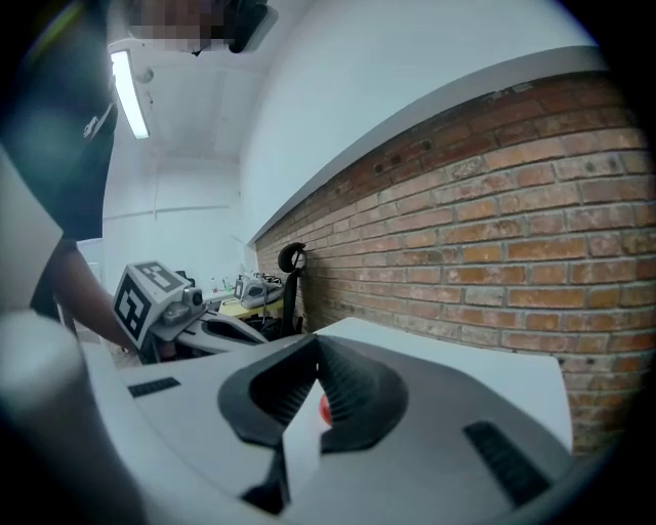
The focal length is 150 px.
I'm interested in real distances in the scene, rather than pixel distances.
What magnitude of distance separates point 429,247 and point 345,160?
0.44 meters

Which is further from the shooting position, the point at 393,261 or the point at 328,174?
the point at 328,174

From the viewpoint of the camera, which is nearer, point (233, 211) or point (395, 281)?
point (395, 281)

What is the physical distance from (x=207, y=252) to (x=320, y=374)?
262.7 cm

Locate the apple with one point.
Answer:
(324, 410)

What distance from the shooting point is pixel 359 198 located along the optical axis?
0.63 metres

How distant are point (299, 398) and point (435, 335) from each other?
54.2cm

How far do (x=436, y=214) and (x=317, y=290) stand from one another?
79.1 cm

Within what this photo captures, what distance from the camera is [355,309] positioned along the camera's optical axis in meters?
0.73

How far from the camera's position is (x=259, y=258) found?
7.294 ft

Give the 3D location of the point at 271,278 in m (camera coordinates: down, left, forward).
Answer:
(0.154, 0.477, 1.332)

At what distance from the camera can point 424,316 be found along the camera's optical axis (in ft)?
1.50

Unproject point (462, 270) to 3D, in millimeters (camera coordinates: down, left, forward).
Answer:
(26, -392, 355)

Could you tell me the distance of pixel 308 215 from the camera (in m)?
0.99

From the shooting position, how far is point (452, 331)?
38.0 centimetres

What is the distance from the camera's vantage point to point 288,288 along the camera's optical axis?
2.252ft

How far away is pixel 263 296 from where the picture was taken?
3.780 feet

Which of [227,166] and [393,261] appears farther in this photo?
[227,166]
